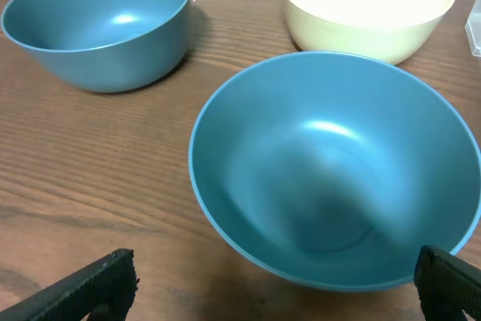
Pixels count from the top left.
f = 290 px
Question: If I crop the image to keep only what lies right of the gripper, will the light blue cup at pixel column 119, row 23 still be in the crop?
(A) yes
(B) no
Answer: (B)

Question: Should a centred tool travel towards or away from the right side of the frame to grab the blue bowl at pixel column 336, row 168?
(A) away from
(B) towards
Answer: (B)

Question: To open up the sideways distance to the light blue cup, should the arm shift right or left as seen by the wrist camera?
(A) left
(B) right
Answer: (B)

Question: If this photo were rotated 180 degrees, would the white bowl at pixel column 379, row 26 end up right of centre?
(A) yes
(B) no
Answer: (B)

